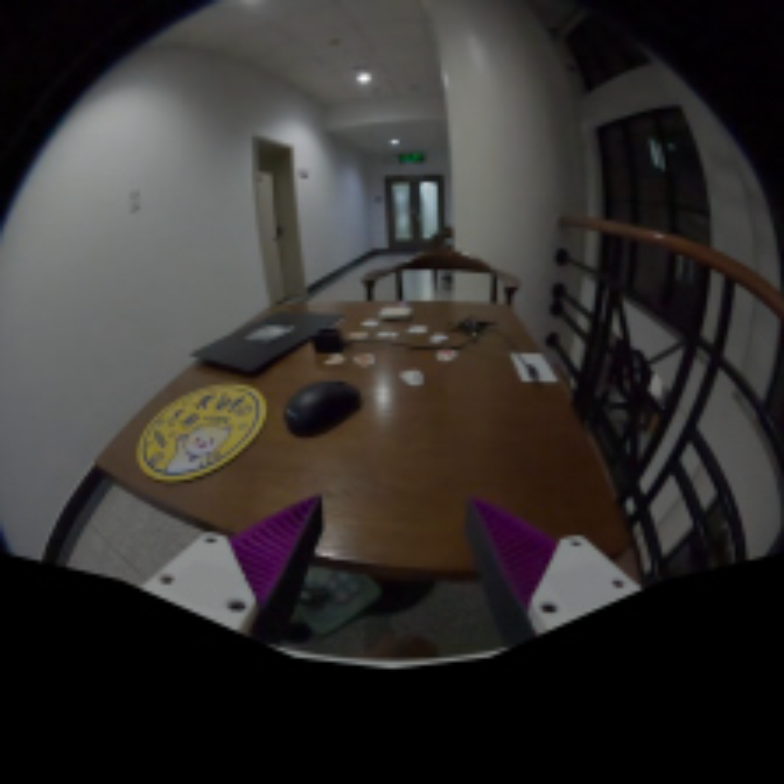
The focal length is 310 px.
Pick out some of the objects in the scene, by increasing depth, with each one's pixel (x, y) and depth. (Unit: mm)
1. black computer mouse: [309, 411], 365 mm
2. yellow round mouse pad: [201, 432], 365 mm
3. small black box: [327, 341], 555 mm
4. black laptop: [253, 348], 575 mm
5. wooden chair: [439, 260], 1365 mm

